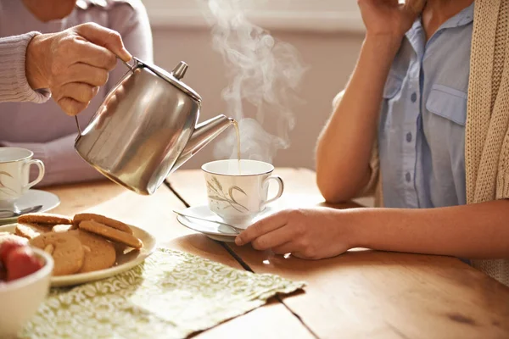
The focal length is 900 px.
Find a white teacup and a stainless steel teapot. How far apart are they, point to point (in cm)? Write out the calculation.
White teacup: pixel (239, 189), depth ≈ 107.1 cm
Stainless steel teapot: pixel (146, 127), depth ≈ 97.6 cm
Difference across the image ≈ 12.2 cm
Depth difference = 107.1 − 97.6 = 9.5 cm
Distance = √(difference across the image² + depth difference²) = √(12.2² + 9.5²) = 15.5 cm
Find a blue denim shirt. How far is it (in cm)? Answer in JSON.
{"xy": [426, 118], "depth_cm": 126.7}
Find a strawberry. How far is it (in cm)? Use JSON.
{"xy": [21, 263], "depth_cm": 79.4}
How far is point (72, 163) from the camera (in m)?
1.368
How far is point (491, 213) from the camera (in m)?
1.068
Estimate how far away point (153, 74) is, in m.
0.974
